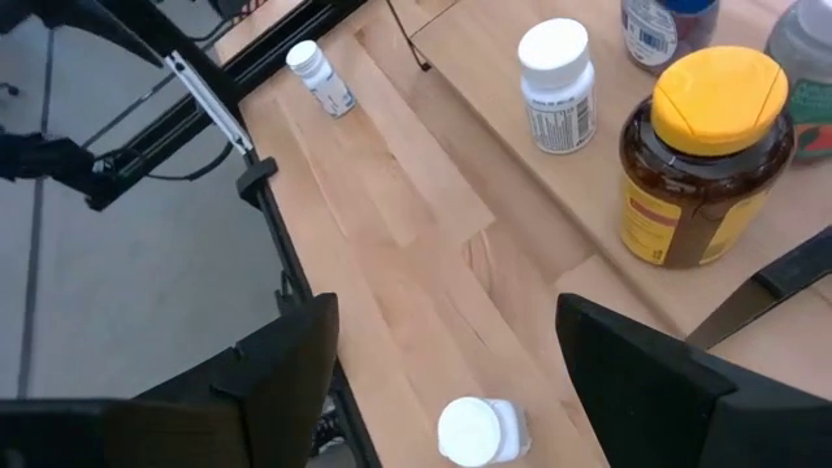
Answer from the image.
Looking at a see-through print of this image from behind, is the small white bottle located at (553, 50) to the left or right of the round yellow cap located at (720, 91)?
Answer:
right
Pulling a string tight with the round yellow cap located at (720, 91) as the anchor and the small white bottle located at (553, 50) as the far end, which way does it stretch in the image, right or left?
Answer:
left
